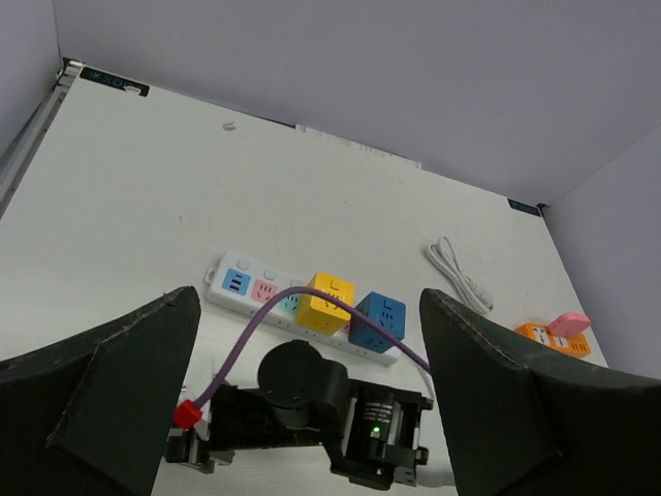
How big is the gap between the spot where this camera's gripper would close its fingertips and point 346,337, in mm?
459

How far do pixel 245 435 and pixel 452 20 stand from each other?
2.386 ft

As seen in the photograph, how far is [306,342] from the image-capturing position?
0.35 meters

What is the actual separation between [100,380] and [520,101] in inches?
37.27

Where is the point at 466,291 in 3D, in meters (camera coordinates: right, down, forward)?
(0.270, 0.075, 0.760)

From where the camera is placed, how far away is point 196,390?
500 mm

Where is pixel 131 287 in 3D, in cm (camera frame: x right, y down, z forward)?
(-25.5, 4.8, 53.8)

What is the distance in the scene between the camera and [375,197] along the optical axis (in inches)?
32.90

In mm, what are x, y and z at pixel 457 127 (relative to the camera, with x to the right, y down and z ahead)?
(297, -275, 894)

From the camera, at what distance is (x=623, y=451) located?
0.05m

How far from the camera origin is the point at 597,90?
82.1 cm

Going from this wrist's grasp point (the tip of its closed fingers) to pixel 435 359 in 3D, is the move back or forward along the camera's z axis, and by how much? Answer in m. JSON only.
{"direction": "back", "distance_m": 0.020}

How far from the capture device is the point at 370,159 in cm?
89.7

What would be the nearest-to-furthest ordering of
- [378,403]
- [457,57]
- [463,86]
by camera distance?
1. [378,403]
2. [457,57]
3. [463,86]

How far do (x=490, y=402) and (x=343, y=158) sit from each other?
0.81 meters

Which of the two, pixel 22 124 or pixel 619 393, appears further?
pixel 22 124

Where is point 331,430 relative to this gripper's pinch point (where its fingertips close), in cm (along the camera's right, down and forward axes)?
(1.2, 13.4, 19.1)

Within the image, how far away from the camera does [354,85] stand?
0.81 m

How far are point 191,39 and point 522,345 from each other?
2.590 feet

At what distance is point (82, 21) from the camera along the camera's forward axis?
0.67m

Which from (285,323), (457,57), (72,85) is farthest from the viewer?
(457,57)

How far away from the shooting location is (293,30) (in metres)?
0.71

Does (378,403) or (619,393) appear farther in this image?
(378,403)

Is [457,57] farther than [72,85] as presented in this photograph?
Yes

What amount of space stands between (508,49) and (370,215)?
1.314 feet

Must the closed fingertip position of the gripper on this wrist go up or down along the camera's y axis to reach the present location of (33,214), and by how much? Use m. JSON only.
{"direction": "up", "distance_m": 0.067}

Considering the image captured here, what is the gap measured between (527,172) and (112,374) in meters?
1.10
